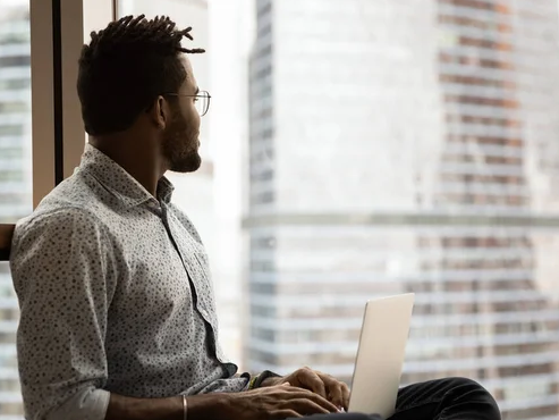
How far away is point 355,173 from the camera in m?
2.43

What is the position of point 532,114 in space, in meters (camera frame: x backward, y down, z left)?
(-2.40, -0.30, -0.80)

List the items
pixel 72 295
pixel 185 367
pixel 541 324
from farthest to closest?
pixel 541 324
pixel 185 367
pixel 72 295

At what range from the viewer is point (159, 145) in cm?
156

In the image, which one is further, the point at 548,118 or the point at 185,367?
the point at 548,118

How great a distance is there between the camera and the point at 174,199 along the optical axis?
2.37 metres

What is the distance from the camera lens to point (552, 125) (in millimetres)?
2371

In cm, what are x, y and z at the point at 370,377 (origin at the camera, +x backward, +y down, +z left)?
(-139, 31, -17)

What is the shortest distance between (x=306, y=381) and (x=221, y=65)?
1.29m

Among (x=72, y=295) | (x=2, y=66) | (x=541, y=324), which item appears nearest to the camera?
(x=72, y=295)

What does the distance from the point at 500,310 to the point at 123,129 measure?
4.59 feet

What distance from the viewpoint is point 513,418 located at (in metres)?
2.35

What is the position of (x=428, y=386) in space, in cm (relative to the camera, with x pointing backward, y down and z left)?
(-161, 37, -31)

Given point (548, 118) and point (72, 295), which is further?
point (548, 118)

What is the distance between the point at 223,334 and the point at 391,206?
27.0 inches

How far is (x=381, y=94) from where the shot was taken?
8.00ft

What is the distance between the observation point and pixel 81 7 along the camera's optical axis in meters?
1.89

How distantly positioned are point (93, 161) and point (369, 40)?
1.25 meters

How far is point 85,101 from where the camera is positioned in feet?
5.03

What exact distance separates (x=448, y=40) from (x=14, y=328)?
5.13ft

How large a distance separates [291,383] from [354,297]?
3.00 feet

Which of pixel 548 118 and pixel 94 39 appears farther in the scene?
pixel 548 118

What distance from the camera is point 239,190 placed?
8.21 feet
